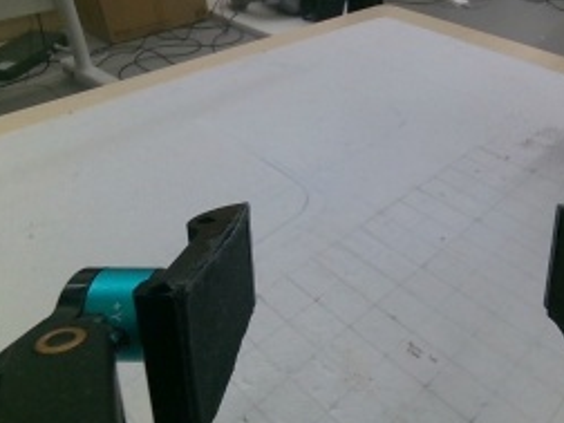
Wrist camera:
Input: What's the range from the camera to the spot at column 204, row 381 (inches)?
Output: 3.1 in
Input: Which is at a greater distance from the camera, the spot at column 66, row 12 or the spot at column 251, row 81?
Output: The spot at column 66, row 12
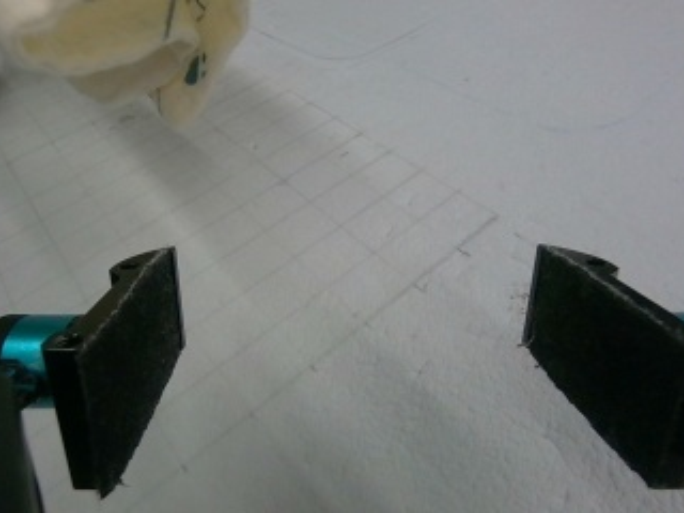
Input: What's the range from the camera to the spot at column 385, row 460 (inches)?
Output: 5.1 in
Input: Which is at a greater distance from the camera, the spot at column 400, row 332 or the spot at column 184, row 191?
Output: The spot at column 184, row 191
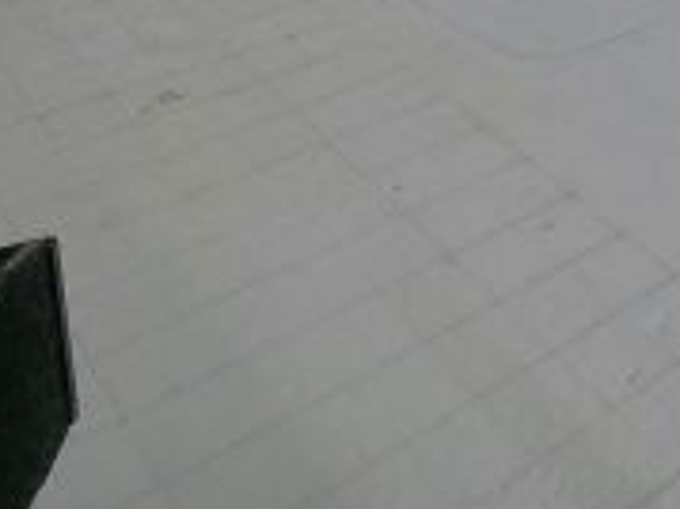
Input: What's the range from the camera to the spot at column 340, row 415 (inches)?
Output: 7.4 in
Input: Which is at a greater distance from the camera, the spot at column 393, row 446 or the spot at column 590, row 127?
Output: The spot at column 590, row 127
